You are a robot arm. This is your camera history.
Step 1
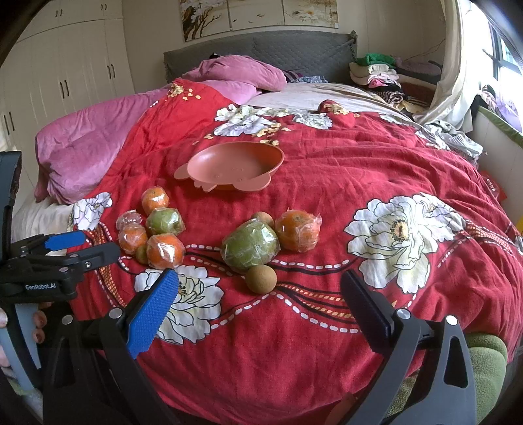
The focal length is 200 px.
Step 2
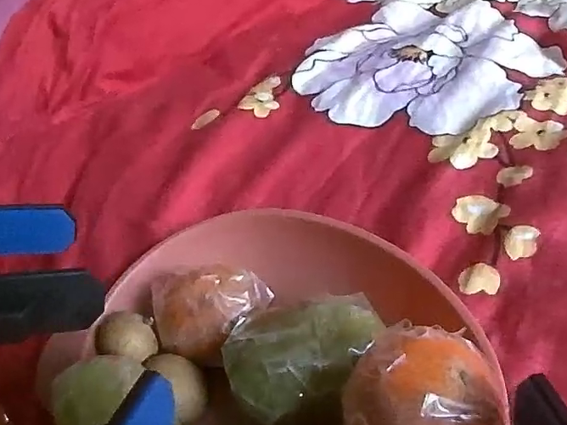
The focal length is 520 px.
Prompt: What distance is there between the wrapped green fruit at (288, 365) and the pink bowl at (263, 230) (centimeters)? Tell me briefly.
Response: I'd say 7 cm.

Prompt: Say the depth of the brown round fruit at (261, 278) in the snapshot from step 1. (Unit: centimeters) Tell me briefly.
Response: Its depth is about 16 cm.

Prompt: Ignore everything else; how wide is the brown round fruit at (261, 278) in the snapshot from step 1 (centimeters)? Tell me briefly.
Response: It's about 3 cm across.

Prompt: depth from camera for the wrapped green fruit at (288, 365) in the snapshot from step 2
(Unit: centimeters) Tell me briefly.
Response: 14 cm, roughly.

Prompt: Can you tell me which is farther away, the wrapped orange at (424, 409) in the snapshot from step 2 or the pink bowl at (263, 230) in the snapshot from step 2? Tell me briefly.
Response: It would be the pink bowl.

